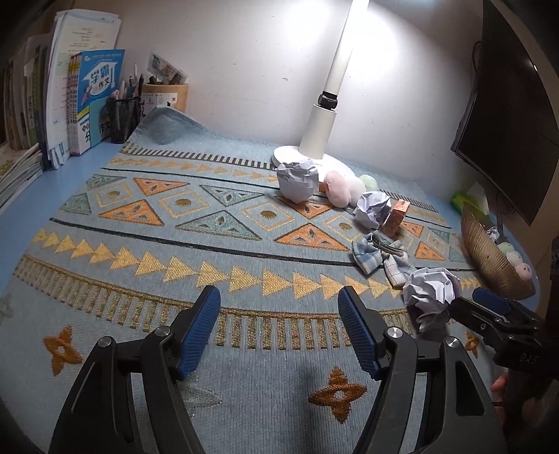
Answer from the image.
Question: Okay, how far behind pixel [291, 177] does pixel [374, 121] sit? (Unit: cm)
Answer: Roughly 15.3 cm farther from the camera.

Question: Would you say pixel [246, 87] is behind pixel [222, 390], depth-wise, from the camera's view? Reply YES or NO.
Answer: YES.

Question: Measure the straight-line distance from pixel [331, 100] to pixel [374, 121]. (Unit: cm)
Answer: Just about 15.0 cm.

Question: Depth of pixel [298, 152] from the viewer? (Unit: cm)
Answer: Around 38.9 cm.

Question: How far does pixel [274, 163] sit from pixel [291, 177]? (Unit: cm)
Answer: The distance is about 11.4 cm.

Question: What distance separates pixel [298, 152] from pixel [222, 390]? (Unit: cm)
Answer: Close to 38.9 cm.

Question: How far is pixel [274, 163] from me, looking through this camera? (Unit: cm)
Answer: About 34.7 cm.

